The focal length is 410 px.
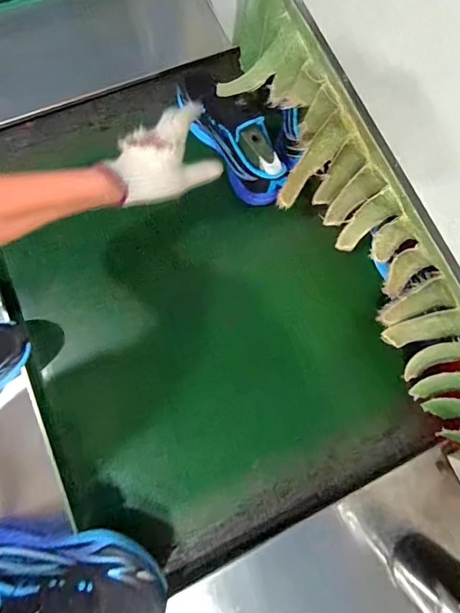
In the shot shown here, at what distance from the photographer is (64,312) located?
694 mm

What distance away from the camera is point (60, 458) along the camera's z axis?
66.0 centimetres

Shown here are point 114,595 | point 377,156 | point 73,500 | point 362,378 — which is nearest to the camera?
point 377,156

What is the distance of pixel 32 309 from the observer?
2.229 ft

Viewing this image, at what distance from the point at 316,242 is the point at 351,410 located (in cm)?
28.1

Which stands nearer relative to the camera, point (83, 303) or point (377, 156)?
point (377, 156)

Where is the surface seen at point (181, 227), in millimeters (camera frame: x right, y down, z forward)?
(-85, -147, 707)

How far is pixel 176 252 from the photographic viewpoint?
2.343 feet

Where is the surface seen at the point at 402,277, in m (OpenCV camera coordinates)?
(0.240, -0.049, 0.583)

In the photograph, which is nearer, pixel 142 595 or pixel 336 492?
pixel 142 595

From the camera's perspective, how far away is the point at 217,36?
73.5 cm

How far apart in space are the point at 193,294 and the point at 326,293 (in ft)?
0.760

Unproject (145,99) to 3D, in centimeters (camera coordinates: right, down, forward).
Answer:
(-16.3, -40.2, 72.7)

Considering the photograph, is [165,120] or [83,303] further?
[83,303]

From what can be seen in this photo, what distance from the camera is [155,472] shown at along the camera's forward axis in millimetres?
682

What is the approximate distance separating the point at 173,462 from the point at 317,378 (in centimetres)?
26.4

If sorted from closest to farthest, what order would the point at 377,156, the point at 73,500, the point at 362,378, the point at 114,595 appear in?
1. the point at 377,156
2. the point at 114,595
3. the point at 73,500
4. the point at 362,378

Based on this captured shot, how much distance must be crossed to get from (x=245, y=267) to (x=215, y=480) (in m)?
0.337

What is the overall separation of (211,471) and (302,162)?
1.607ft

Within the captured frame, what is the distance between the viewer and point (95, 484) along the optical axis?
664 mm

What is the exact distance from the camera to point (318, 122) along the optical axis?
55.6cm

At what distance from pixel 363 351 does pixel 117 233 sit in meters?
0.468

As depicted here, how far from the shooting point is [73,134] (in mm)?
717
